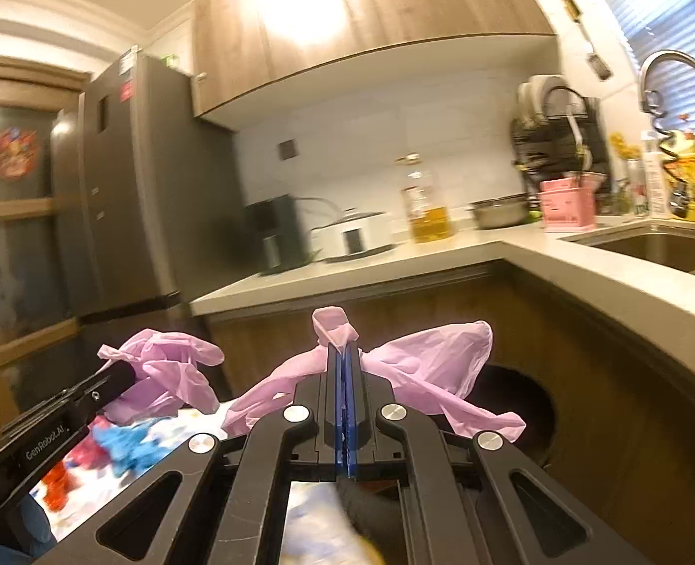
what depth is the point at <384, 532> at
In cm, please. Use a full sentence. Measured from the camera, the point at <384, 532> is 19.0 cm away.
As seen in the photo, which lies farther from the camera: the point at <495, 435> or the point at <471, 88>? Use a full sentence. Of the point at <495, 435> and the point at <471, 88>, the camera is farther from the point at <471, 88>.
Distance, the point at <495, 435> to the point at <471, 88> in cm? Use a full sentence. The straight-line distance between the point at <495, 435> and the point at <471, 88> is 149.7 cm.
